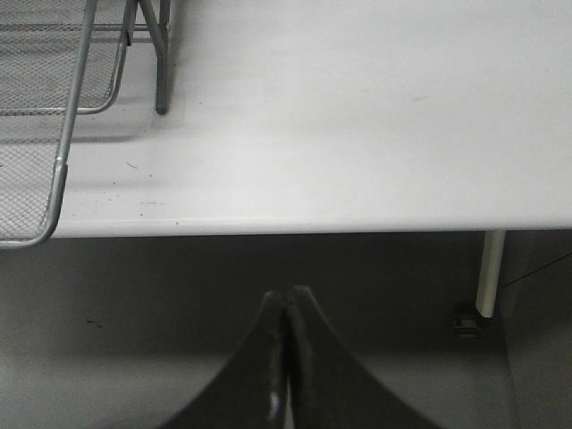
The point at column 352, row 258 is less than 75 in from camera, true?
yes
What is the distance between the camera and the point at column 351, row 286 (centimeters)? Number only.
108.3
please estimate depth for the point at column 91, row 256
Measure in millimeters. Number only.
1128
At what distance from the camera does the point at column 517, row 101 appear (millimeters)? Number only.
417
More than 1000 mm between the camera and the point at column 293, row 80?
no
